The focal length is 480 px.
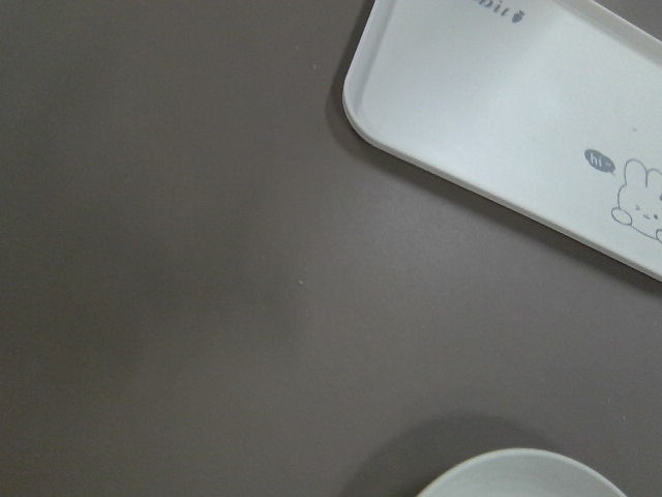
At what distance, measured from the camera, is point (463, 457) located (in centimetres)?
26.4

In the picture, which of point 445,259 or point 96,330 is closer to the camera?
point 96,330

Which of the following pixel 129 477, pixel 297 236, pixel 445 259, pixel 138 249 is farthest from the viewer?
pixel 445 259

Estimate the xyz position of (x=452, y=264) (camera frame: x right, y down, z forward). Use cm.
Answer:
(7.5, 0.8, 29.9)

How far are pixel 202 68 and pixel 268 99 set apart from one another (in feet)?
0.141

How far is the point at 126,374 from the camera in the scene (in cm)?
22.9

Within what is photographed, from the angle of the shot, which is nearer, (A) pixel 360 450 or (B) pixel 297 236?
(A) pixel 360 450

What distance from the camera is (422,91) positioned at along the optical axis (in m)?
0.325

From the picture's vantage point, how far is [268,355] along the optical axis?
251 mm

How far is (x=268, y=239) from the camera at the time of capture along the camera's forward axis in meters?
0.269

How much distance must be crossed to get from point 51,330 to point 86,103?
12.4cm

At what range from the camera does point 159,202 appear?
0.845 feet

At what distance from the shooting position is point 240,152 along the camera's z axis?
0.280 m

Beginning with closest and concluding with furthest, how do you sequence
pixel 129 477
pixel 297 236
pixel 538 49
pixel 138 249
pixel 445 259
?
pixel 129 477 → pixel 138 249 → pixel 297 236 → pixel 445 259 → pixel 538 49

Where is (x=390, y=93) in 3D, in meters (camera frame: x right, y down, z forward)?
(0.039, -0.104, 0.317)

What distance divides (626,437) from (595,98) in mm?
246

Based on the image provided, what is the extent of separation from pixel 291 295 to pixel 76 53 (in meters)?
0.182

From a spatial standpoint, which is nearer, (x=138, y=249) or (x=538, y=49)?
(x=138, y=249)

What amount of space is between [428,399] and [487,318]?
64 millimetres

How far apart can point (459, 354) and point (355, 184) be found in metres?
0.119

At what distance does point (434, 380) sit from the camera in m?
0.273

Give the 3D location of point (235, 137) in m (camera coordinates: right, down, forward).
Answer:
(-0.056, -0.067, 0.282)

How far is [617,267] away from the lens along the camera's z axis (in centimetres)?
33.7
